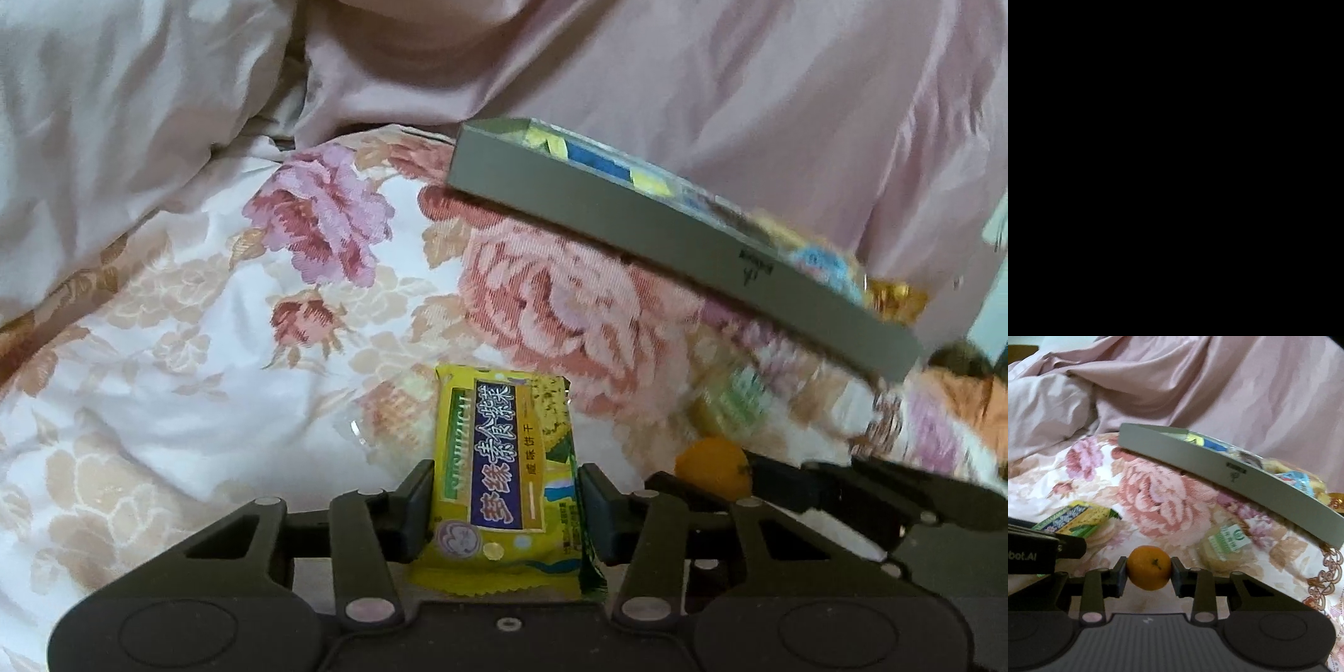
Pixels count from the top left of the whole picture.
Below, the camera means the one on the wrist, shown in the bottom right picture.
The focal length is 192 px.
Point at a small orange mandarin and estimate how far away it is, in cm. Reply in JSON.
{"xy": [1148, 567], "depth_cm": 11.8}
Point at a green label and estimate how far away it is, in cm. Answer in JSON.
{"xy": [1226, 545], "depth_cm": 18.4}
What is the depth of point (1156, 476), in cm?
25.8
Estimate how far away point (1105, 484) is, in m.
0.291
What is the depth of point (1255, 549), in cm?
20.2
